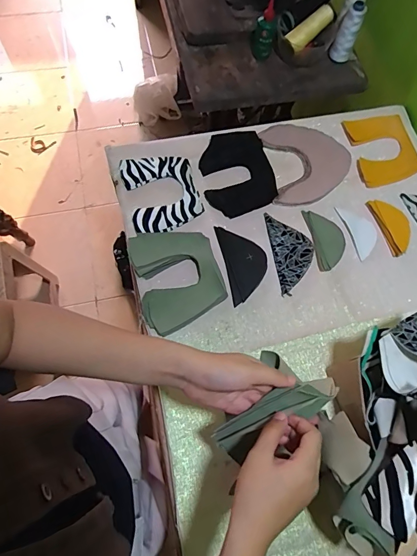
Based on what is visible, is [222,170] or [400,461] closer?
[400,461]

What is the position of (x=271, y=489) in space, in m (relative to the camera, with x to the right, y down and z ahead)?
(0.055, 0.184, 0.325)

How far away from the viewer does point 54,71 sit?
1.752 meters

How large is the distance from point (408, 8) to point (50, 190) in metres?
1.304

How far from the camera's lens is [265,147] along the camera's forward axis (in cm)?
71.2

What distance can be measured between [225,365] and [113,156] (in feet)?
1.619

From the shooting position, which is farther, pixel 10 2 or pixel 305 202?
pixel 10 2

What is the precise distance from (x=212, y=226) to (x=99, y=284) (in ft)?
2.726

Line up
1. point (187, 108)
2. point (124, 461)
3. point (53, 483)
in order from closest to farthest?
point (53, 483)
point (124, 461)
point (187, 108)

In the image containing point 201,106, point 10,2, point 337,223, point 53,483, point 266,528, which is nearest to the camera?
point 53,483

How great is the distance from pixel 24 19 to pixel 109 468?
2.190 meters

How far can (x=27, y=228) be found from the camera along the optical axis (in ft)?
4.842

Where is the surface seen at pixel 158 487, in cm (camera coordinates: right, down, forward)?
(-10.9, 45.4, 80.7)

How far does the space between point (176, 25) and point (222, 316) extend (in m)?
0.702

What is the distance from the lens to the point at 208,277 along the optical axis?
1.963 ft

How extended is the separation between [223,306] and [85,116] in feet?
4.605

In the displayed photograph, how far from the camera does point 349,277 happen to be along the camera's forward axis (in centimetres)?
62.8

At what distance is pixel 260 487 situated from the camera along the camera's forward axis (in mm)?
327

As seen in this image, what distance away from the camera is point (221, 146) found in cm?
70.0

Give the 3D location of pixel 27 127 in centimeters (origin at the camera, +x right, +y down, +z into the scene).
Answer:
(-78.1, -64.9, 160.6)

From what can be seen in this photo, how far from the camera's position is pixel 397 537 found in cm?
37.1

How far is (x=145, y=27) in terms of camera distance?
1870 mm

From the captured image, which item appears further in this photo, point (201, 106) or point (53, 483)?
point (201, 106)
